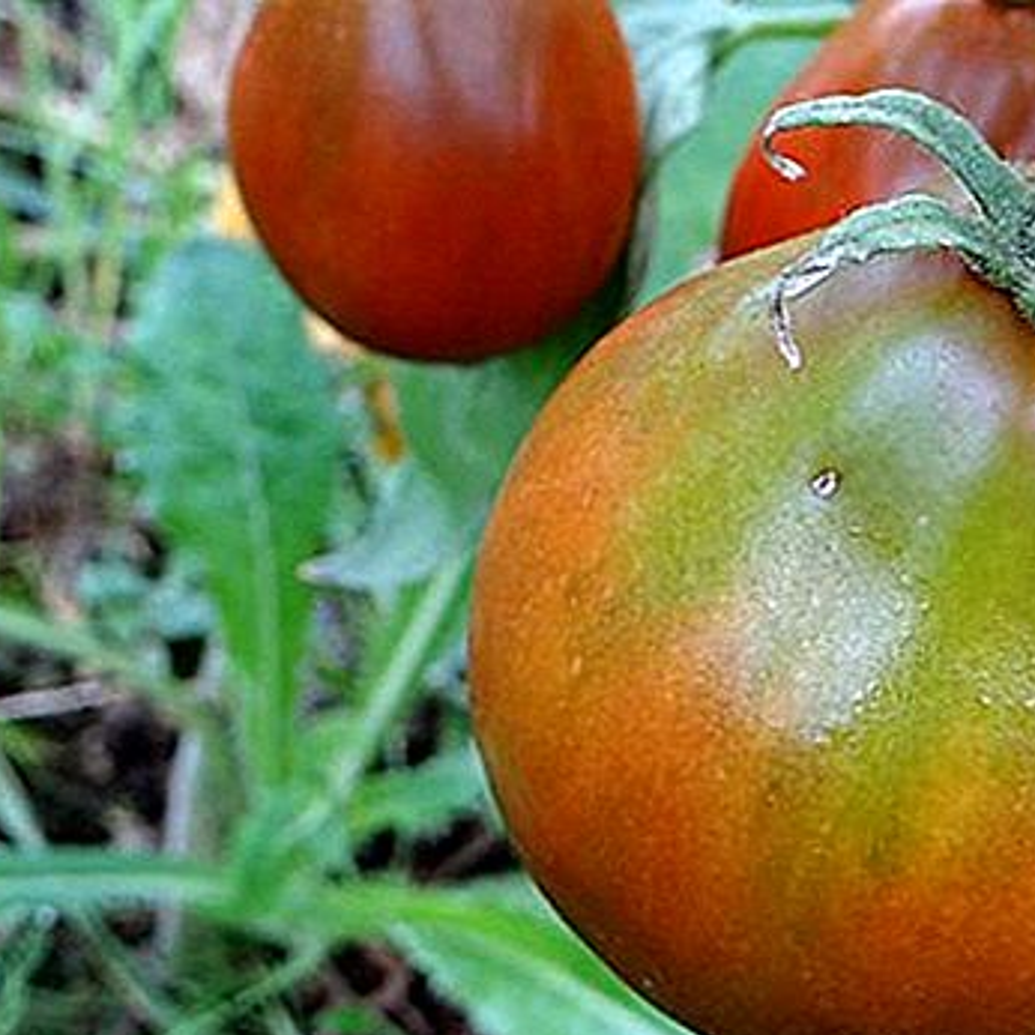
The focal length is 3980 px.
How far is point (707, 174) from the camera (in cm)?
54.7
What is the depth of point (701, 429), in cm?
33.0
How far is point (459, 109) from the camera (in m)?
0.41
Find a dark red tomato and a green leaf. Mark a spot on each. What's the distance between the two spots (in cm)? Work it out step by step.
Dark red tomato: at (895, 671), depth ~ 32.2 cm
Green leaf: at (234, 462), depth ~ 60.2 cm
Offset in the image plane ~ 9.4 cm
Depth offset = 60.2 - 32.2 = 28.0 cm
Total distance = sqrt(offset in the image plane**2 + depth offset**2) = sqrt(9.4**2 + 28.0**2) = 29.5 cm
